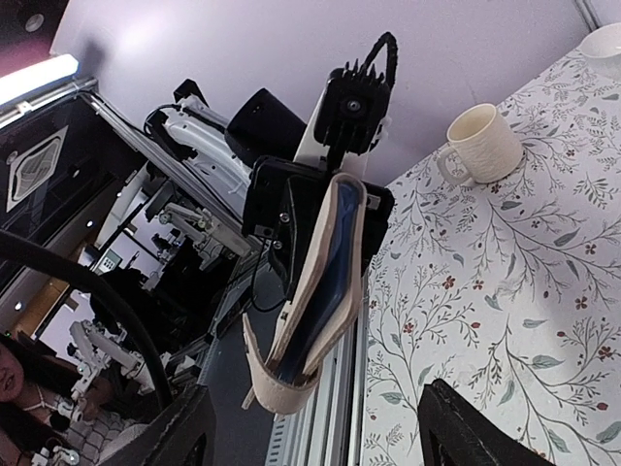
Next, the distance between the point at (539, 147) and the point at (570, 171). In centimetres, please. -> My estimate is 8.9 cm.
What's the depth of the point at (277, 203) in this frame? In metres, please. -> Maybe 0.224 m.
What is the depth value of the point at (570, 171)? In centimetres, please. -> The depth is 33.2 cm.
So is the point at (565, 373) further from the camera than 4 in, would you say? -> yes
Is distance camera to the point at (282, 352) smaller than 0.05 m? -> no
